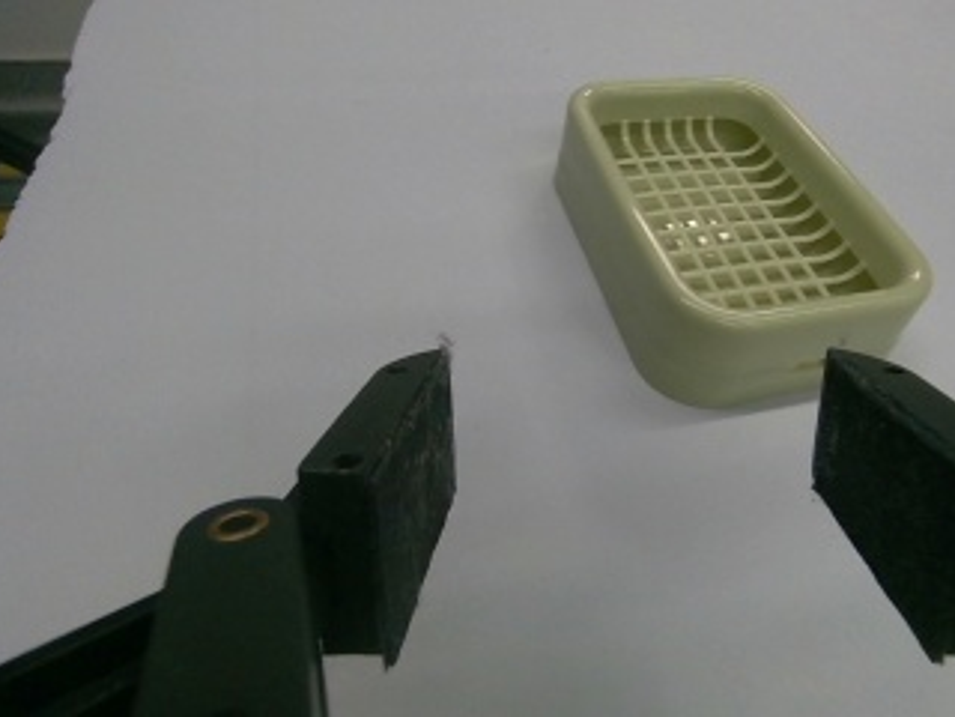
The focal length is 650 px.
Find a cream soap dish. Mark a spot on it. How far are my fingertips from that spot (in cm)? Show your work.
Where the fingertips would meet: at (622, 401), depth ≈ 11.4 cm
Cream soap dish: at (741, 237), depth ≈ 21.2 cm
Forward = object depth − fingertip depth = 21.2 − 11.4 = 9.8 cm
Right of the fingertips ≈ 4.7 cm
Down from the fingertips ≈ -4.7 cm
Straight-line distance = √(forward² + right² + down²) = √(9.8² + 4.7² + (-4.7)²) = 11.8 cm
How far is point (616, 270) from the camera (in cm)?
19.6
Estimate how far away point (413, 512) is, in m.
0.082
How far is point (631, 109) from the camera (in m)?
0.236
